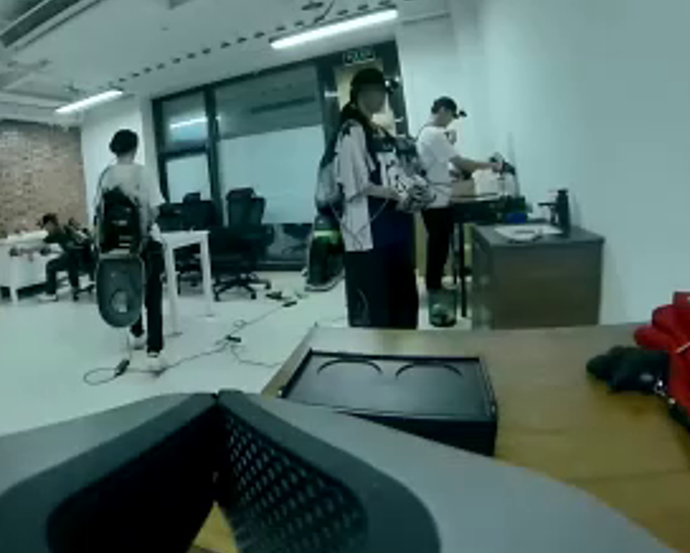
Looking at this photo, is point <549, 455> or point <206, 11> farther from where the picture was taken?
point <206, 11>

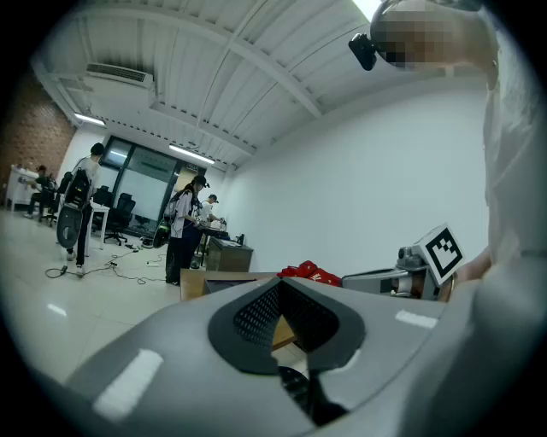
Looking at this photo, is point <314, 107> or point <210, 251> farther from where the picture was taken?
point <210, 251>

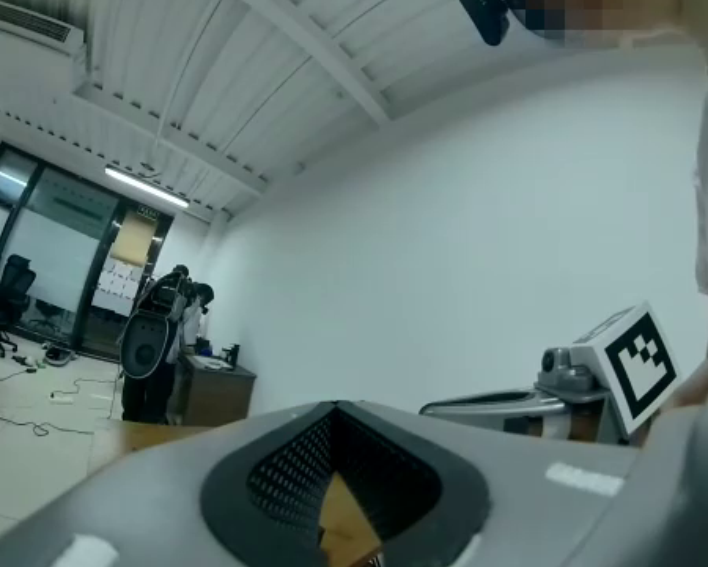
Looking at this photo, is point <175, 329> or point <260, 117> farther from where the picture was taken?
point <260, 117>

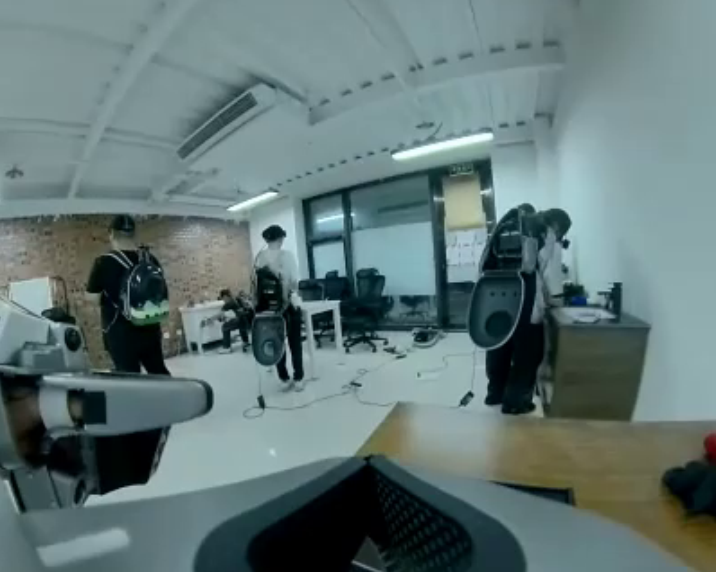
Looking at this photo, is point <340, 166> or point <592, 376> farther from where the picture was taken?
point <340, 166>

